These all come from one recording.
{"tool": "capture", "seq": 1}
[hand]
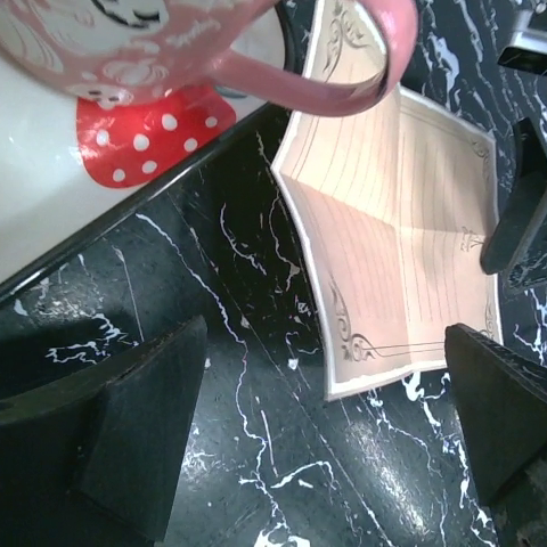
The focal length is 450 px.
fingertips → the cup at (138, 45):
11 cm.
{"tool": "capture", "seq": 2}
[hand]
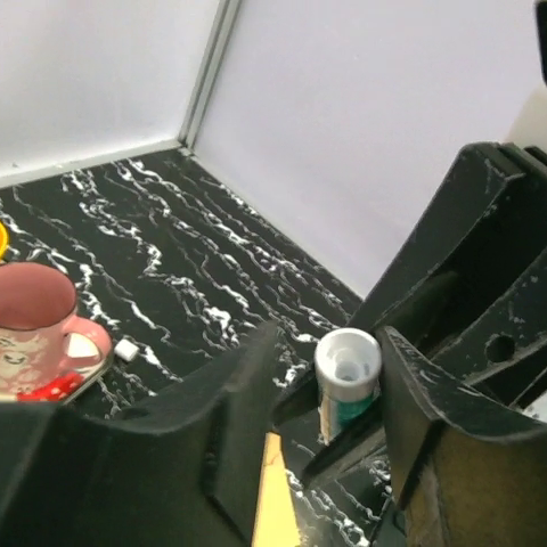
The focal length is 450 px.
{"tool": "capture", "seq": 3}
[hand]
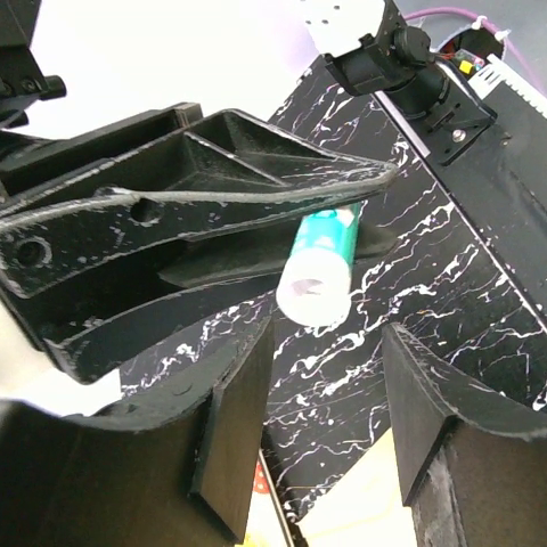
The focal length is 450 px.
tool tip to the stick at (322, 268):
4 cm.
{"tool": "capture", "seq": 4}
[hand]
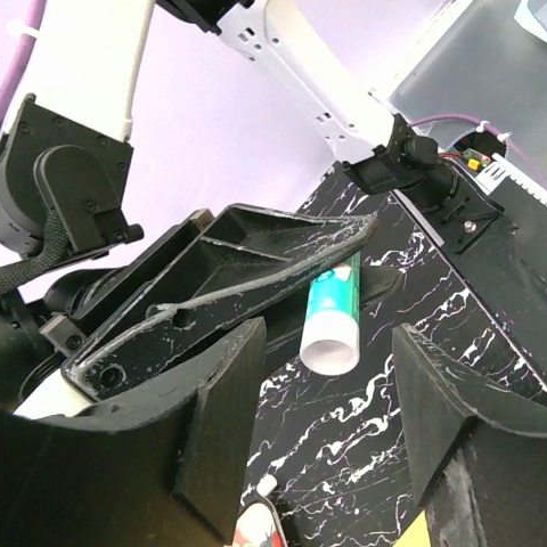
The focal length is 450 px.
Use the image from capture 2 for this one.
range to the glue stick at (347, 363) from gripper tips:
2 cm.
